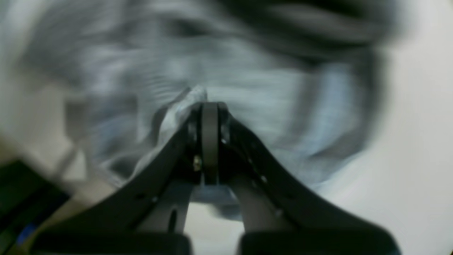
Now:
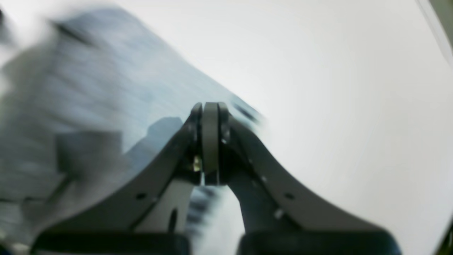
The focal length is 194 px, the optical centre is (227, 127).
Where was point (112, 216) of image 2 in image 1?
on the gripper
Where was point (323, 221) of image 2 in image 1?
on the gripper
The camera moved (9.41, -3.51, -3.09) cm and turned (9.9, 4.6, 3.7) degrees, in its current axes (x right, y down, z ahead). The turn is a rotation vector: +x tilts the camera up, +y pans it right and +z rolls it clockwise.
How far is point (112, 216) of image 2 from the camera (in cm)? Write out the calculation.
Same point in image 1: it moves with the camera, so can't triangulate
Estimated depth ≈ 4.9 cm
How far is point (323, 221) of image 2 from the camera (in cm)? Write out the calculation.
Same point in image 1: it moves with the camera, so can't triangulate
Estimated depth ≈ 5.0 cm
